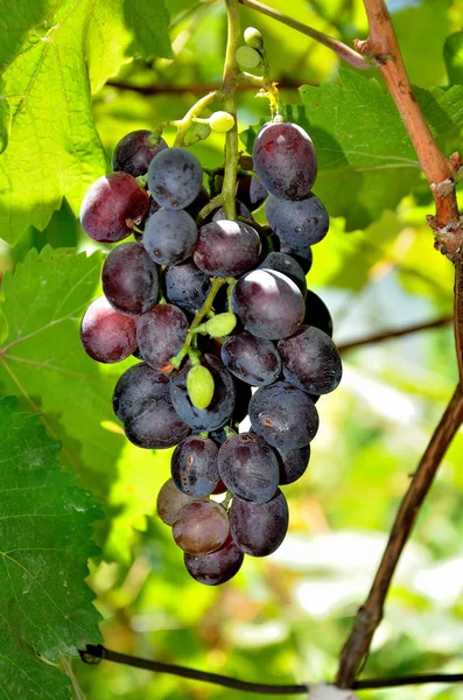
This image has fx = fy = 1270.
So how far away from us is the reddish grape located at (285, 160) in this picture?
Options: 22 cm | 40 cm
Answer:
40 cm
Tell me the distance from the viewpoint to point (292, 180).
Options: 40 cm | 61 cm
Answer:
40 cm
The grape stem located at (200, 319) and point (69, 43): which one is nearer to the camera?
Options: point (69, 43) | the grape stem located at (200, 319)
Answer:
the grape stem located at (200, 319)
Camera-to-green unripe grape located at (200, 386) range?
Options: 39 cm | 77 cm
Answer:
39 cm
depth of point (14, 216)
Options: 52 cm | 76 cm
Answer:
52 cm
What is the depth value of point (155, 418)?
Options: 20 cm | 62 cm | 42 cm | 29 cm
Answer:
42 cm
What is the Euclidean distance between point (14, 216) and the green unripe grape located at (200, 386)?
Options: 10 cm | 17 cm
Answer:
17 cm
